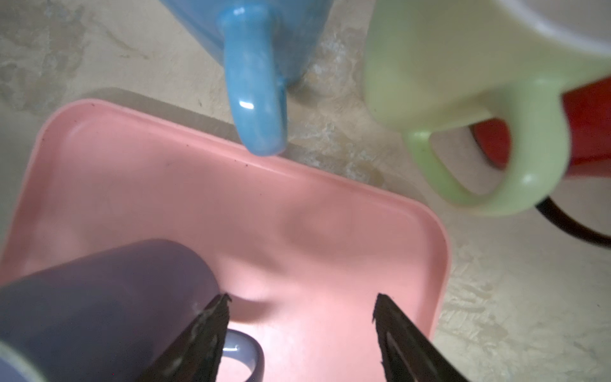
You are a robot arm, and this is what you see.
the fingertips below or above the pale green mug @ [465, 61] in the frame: Below.
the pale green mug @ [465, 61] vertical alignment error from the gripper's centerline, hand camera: Up: 90 millimetres.
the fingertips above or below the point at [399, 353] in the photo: Above.
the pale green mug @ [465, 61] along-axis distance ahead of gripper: 10 millimetres.
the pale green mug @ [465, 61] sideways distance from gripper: Right: 50 millimetres.
